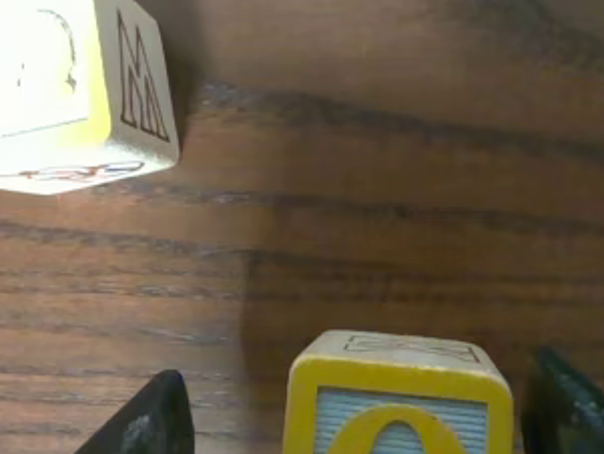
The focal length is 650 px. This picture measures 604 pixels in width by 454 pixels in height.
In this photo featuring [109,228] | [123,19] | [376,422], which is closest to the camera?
[376,422]

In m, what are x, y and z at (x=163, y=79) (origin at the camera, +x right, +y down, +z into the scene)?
(-0.025, -0.027, 0.120)

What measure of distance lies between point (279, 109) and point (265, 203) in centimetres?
1.8

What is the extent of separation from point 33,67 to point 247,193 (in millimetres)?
43

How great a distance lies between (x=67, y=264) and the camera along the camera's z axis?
0.419 ft

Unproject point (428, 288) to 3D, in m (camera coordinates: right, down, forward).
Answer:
(0.023, 0.011, 0.117)

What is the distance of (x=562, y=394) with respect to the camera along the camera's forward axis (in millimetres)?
80

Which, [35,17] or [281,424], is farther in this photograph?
[281,424]

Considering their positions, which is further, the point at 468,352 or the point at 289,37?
the point at 289,37

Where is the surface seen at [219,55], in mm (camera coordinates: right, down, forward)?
(-16, -33, 126)

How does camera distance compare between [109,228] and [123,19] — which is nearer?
[123,19]

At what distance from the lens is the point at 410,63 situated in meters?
0.12

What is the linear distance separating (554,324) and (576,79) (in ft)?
0.15

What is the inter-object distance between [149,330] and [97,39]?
0.180ft

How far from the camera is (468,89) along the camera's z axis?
4.65 inches

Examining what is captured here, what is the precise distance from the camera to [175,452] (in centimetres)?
9.2

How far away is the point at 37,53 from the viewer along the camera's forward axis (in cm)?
9.8

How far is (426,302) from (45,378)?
2.86 inches

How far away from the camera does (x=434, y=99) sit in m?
0.12

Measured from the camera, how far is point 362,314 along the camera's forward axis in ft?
0.39

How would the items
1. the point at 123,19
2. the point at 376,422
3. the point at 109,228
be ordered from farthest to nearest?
the point at 109,228, the point at 123,19, the point at 376,422

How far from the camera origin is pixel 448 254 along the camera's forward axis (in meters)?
0.12
